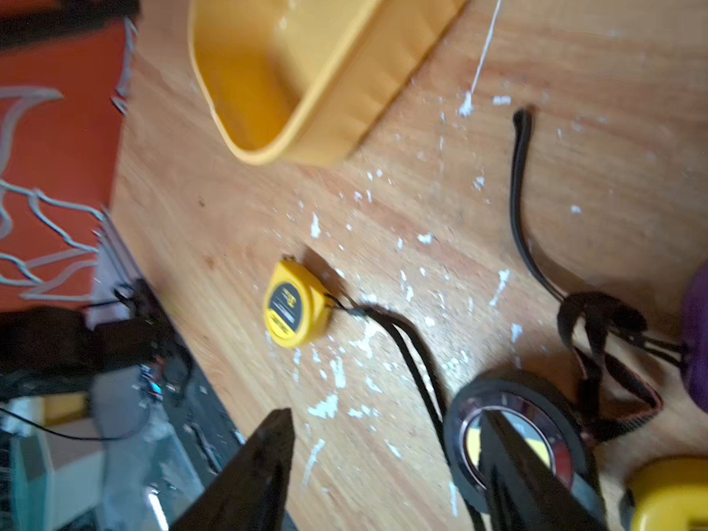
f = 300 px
The lateral offset of the yellow tape measure located at <298, 310> from the gripper fingertips is 7 centimeters left.
In the wrist camera view, aligning the jaws with the strap located at <608, 314> takes a move of 9 centimeters right and 1 centimeter up.
Seen from the camera, the strap located at <608, 314> lies at a depth of 12 centimeters.
